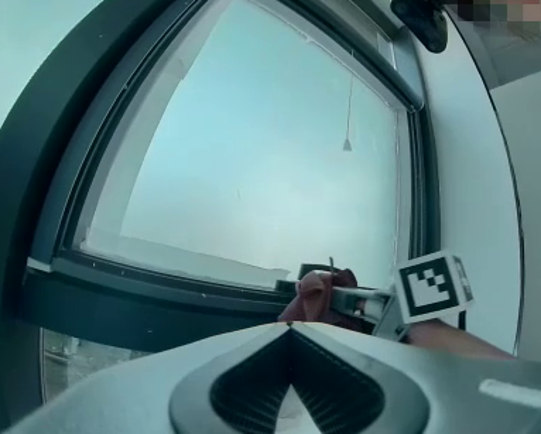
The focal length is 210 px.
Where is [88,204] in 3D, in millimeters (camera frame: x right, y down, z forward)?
(-252, -18, 249)

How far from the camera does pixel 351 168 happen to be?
22.02 inches

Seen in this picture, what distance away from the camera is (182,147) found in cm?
35.9

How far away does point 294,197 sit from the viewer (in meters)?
0.455

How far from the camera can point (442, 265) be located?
0.174 m

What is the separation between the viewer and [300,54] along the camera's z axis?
53.6 centimetres

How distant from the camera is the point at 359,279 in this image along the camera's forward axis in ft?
1.727

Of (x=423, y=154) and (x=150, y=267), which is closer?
(x=150, y=267)

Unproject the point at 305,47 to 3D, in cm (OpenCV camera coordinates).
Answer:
(10.2, -52.1, 55.2)

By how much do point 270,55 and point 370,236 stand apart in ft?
1.845

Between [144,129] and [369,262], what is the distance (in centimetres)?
60.8

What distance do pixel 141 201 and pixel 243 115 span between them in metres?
0.262

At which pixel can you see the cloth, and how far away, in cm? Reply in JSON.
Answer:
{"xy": [308, 297], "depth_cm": 26.2}

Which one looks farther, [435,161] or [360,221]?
[435,161]

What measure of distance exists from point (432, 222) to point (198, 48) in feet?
2.636

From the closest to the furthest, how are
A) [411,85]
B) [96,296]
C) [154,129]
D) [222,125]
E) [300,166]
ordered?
[96,296]
[154,129]
[222,125]
[300,166]
[411,85]

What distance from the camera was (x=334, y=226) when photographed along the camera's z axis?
19.74 inches

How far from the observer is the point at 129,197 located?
309 millimetres
